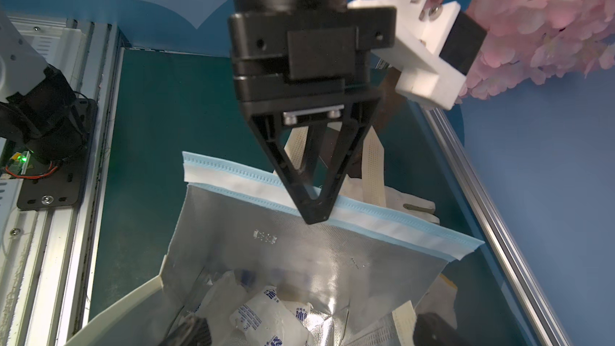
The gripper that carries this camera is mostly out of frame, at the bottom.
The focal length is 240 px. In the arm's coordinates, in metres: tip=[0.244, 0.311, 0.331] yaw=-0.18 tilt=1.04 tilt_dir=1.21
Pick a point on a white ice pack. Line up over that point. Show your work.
White ice pack: at (274, 332)
Where the gripper would land: (247, 345)
Error right in the picture ≈ 0.031 m
Error up in the picture ≈ 0.014 m
Picture right, in the arm's axes = (cos(yaw), sin(yaw)) = (cos(-0.18), sin(-0.18)) = (0.984, -0.179)
Picture up, in the arm's axes = (-sin(yaw), cos(yaw)) = (0.179, 0.984)
Move = error right × picture right + error up × picture up = 0.031 × (0.984, -0.179) + 0.014 × (0.179, 0.984) = (0.033, 0.008) m
New position = tip + move = (0.244, 0.311) + (0.033, 0.008) = (0.277, 0.319) m
Length of the move = √(0.033² + 0.008²) = 0.034 m
Lined up before moving (within 0.02 m)? 0.034 ≥ 0.02, so no
